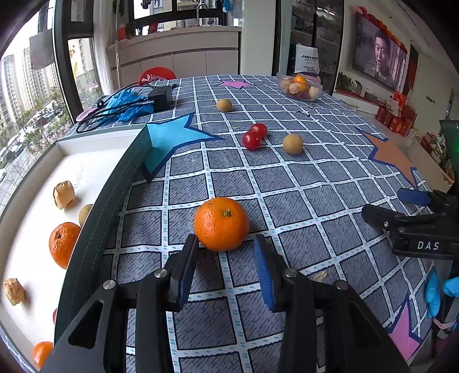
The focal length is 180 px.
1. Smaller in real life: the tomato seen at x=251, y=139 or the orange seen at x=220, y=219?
tomato
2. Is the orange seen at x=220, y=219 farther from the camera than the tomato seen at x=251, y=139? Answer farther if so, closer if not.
closer
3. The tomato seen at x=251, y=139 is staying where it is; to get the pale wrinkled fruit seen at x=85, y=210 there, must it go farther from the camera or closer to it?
farther
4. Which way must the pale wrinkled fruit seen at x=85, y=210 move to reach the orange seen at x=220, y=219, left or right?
right
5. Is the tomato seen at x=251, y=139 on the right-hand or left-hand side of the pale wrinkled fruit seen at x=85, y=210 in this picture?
right
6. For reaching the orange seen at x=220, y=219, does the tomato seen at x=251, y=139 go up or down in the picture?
down
